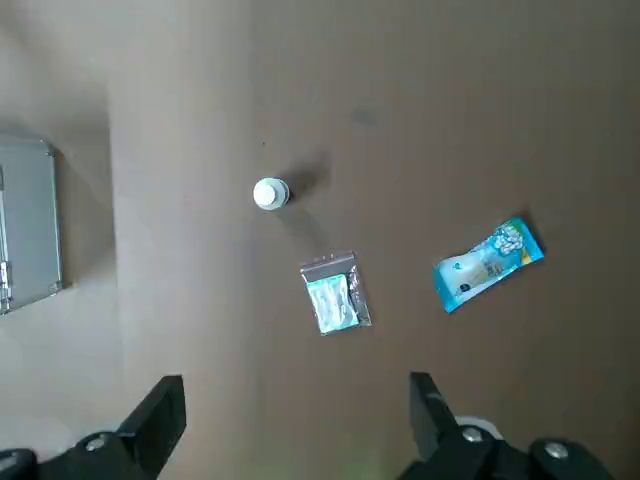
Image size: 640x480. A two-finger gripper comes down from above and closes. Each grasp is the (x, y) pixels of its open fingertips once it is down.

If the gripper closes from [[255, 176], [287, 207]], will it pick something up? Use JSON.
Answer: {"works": true}

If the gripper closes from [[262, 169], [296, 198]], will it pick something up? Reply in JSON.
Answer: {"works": false, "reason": "slips"}

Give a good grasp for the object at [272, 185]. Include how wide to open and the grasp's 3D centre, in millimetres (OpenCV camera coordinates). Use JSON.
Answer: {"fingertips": [[249, 194], [289, 193]], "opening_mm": 57, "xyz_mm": [-75, -69, 558]}

